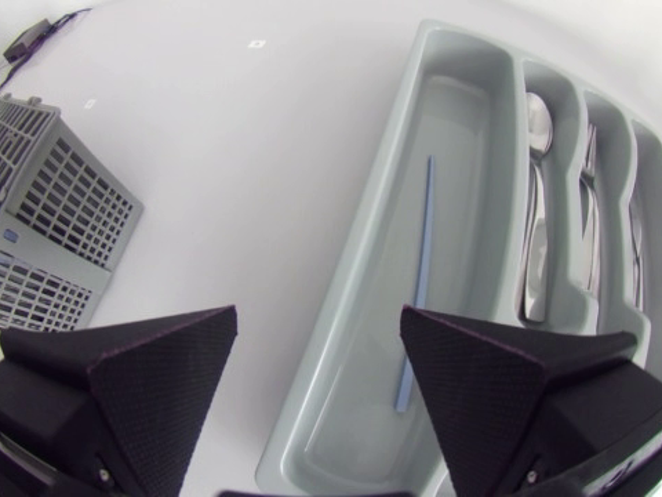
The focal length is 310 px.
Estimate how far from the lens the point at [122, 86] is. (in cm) 29 centimetres
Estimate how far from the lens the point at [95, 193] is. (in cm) 16 centimetres
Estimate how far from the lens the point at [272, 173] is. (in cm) 23 centimetres
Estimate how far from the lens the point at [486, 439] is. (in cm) 6 centimetres
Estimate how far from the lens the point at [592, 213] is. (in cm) 19 centimetres
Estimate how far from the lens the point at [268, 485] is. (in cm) 13 centimetres
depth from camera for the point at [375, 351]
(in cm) 18 centimetres
